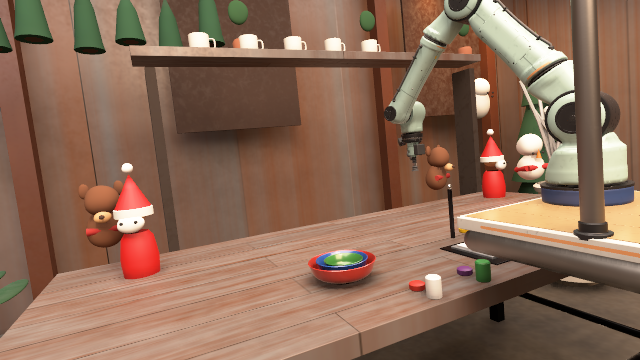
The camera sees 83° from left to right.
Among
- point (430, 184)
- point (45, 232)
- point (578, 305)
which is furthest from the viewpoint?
point (45, 232)

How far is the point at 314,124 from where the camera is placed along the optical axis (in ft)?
12.45

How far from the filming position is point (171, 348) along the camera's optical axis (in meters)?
0.73

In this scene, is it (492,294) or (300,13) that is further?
(300,13)

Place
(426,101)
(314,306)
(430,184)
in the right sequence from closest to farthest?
1. (314,306)
2. (430,184)
3. (426,101)

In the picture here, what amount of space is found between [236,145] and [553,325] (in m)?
2.80

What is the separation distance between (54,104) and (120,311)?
8.657 feet

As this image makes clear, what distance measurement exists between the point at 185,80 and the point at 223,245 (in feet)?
6.29

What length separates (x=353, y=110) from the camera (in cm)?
398.8

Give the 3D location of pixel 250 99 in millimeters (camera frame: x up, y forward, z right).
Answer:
(713, 3207, -615)

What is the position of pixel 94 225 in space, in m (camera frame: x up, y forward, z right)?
(-0.161, 1.283, -0.799)

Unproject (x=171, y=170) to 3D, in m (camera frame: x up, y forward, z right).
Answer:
(0.085, 3.225, -1.322)

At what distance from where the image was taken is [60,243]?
2.90 metres

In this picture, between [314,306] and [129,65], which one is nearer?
[314,306]

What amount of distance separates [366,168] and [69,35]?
2.97 meters

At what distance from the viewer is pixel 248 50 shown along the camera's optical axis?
79.59 inches

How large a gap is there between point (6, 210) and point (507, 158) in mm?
5519

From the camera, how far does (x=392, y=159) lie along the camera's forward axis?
12.876 ft

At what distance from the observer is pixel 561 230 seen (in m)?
0.61

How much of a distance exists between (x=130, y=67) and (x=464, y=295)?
3194 mm

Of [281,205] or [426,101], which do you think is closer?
[281,205]

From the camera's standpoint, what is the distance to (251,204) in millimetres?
3540

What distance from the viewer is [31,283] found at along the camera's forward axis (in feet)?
8.60
